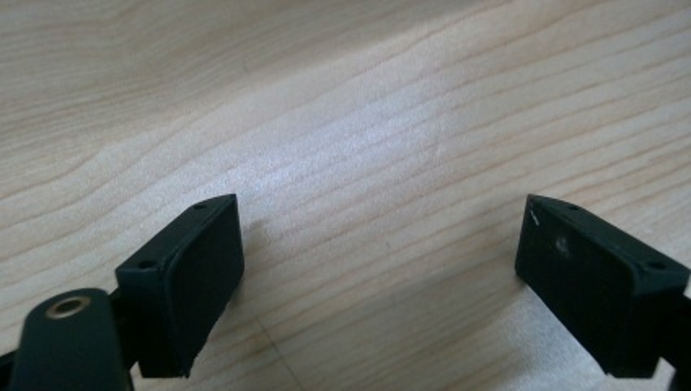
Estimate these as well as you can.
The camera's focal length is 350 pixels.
Operator: The surface at (439, 266) — depth (millimetres)?
Robot: ~101 mm.
Operator: Which sits in front relative to the camera, the surface at (316, 219) or the surface at (616, 323)?
Robot: The surface at (616, 323).
Operator: How far from the surface at (439, 266) is the surface at (514, 243) (millimetres)?
Robot: ~23 mm.
Operator: how far the surface at (541, 77) from the surface at (616, 323)
Give it in millimetres.
Robot: ~86 mm.
Operator: camera to the surface at (514, 243) distance pls
Give it in millimetres.
Robot: ~103 mm.
Operator: What's the z-distance of the surface at (541, 77) from the camera (millimetres)?
Robot: ~118 mm.
